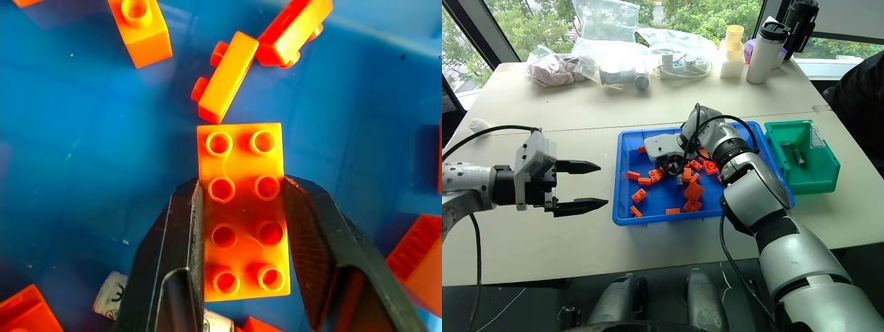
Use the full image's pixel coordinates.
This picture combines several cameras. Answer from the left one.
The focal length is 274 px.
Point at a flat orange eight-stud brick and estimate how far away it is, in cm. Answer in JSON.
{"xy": [242, 220], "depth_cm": 9.3}
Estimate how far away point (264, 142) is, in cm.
9.5
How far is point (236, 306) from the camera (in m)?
0.105
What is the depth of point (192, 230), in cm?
6.7
